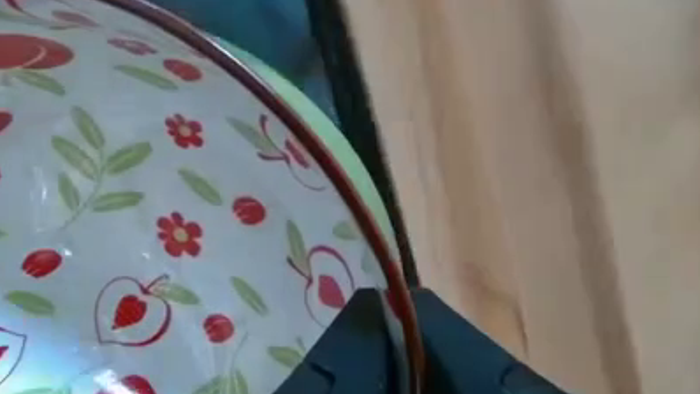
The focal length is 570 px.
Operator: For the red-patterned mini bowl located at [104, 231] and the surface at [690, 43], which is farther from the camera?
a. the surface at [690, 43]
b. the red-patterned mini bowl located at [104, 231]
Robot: a. the surface at [690, 43]
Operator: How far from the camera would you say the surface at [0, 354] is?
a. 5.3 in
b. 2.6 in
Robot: a. 5.3 in
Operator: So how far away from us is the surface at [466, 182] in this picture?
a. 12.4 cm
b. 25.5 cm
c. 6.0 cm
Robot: b. 25.5 cm
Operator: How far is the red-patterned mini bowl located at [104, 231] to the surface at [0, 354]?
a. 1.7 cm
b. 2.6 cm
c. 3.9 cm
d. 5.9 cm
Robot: c. 3.9 cm
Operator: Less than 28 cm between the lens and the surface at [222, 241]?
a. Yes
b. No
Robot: a. Yes
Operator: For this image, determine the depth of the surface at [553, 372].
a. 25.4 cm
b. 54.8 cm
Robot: a. 25.4 cm
